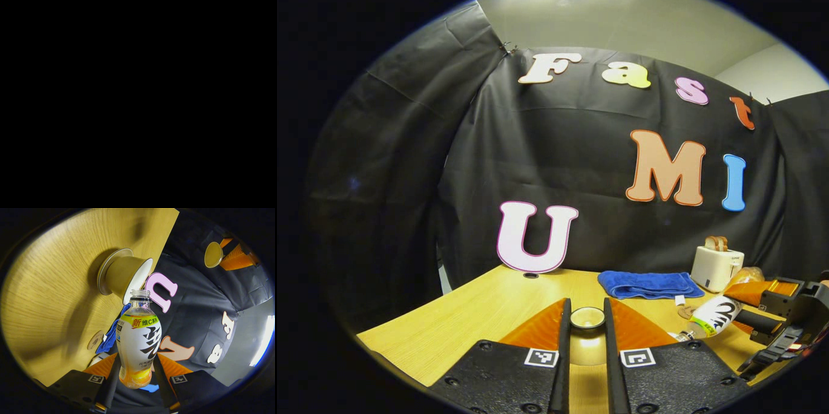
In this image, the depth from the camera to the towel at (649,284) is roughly 0.502 meters.
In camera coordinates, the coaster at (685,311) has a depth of 0.324 meters.
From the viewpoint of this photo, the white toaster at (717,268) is 0.421 meters away.
